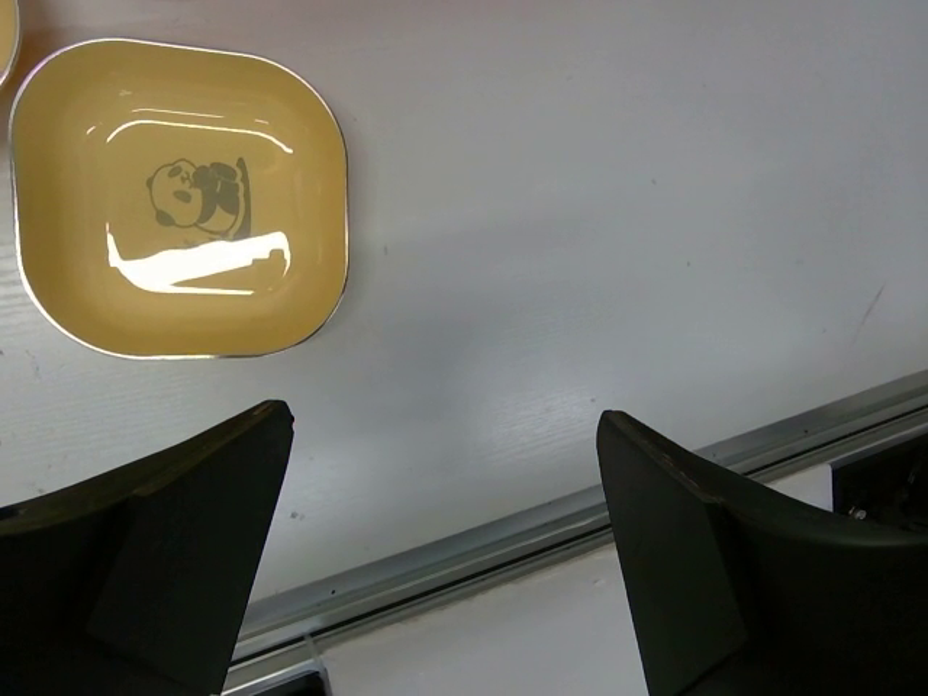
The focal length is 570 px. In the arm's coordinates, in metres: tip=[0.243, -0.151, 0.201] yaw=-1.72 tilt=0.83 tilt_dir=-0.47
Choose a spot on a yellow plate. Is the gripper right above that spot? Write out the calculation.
Yellow plate: at (179, 170)
Going straight down, the gripper lands at: (348, 349)
Error right in the image: about -0.085 m
Error up in the image: about 0.094 m
Image right, in the arm's axes = (cos(yaw), sin(yaw)) = (cos(-1.72), sin(-1.72)) = (-0.149, -0.989)
Image up, in the arm's axes = (-sin(yaw), cos(yaw)) = (0.989, -0.149)
Move = error right * image right + error up * image up = -0.085 * (-0.149, -0.989) + 0.094 * (0.989, -0.149) = (0.106, 0.070) m
Goal = tip + move = (0.243, -0.151) + (0.106, 0.070) = (0.349, -0.081) m
Length of the move = sqrt(0.106^2 + 0.070^2) = 0.127 m
Lined up (within 0.02 m)? 0.127 >= 0.02, so no
